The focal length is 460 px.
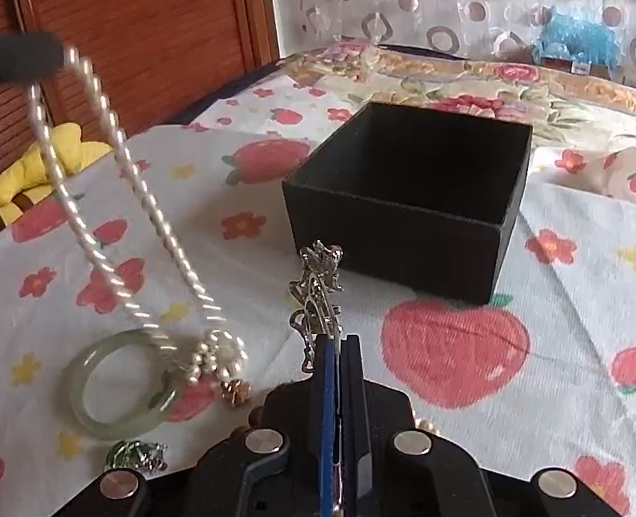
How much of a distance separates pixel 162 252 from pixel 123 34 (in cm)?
87.3

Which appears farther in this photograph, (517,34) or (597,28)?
(517,34)

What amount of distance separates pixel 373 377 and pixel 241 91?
1070 mm

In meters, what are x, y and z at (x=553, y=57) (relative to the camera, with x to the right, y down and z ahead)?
(0.946, -0.802, 1.557)

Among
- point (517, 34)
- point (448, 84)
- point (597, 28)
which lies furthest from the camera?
point (517, 34)

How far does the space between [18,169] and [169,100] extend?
0.615 metres

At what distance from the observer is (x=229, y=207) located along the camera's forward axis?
35.6 cm

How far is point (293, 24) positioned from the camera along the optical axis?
2210 mm

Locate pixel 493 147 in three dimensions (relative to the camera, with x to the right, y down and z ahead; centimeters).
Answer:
(12.4, -7.8, 30.3)

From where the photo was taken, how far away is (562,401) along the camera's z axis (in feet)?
0.635

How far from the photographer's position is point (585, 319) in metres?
0.227

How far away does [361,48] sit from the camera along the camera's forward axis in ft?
4.598

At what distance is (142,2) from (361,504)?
1181mm

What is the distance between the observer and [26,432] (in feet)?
0.697

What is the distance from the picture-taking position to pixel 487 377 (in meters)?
0.213

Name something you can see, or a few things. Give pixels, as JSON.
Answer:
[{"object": "green bangle", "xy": [118, 383]}]

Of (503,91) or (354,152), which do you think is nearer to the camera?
(354,152)

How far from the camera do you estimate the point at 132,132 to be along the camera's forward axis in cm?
104.9
